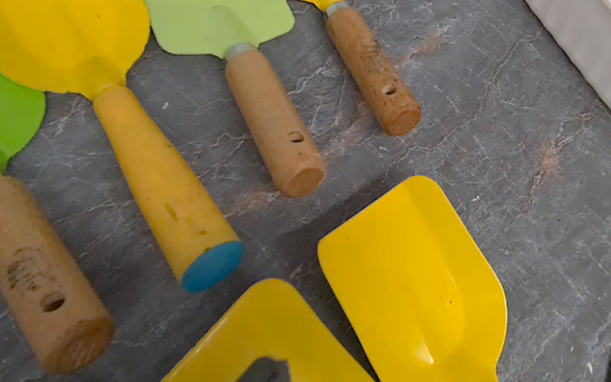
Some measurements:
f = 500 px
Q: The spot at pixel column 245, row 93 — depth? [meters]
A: The depth is 0.255 meters.
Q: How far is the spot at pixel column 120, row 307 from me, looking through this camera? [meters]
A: I'd say 0.240 meters.
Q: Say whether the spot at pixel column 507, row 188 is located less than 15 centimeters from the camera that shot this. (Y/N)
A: N
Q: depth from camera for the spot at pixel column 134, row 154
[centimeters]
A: It's 24.2 centimeters away.
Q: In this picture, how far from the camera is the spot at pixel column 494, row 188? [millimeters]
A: About 265 millimeters.
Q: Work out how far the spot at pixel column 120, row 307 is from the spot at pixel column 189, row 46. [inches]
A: Somewhere around 4.8 inches.
